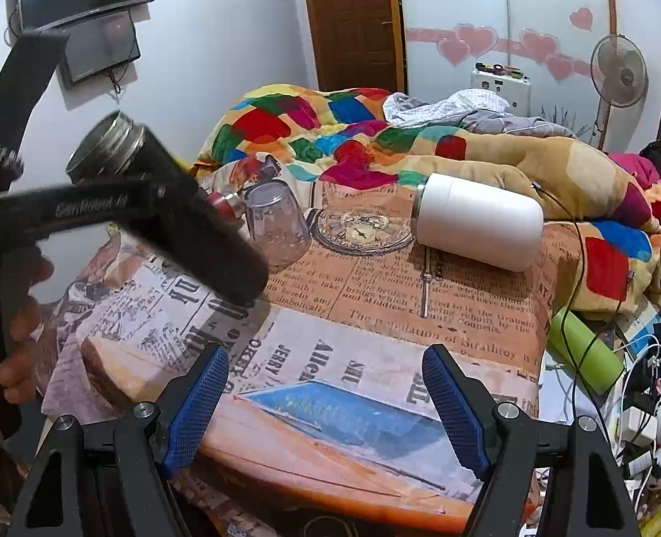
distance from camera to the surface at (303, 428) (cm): 22
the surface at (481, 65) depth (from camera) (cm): 136
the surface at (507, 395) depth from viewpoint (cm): 21
